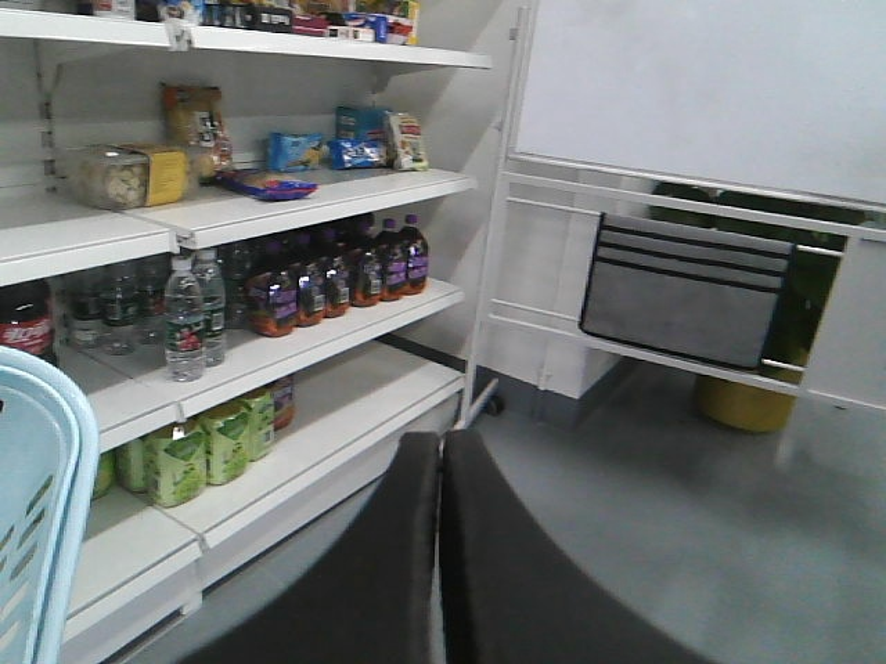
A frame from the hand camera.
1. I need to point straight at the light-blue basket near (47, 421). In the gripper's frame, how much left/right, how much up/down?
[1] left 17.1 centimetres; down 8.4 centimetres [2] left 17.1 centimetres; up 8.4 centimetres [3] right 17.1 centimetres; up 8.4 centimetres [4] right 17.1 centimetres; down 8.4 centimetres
[1]
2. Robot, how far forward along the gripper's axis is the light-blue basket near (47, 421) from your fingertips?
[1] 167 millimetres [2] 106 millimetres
[1]
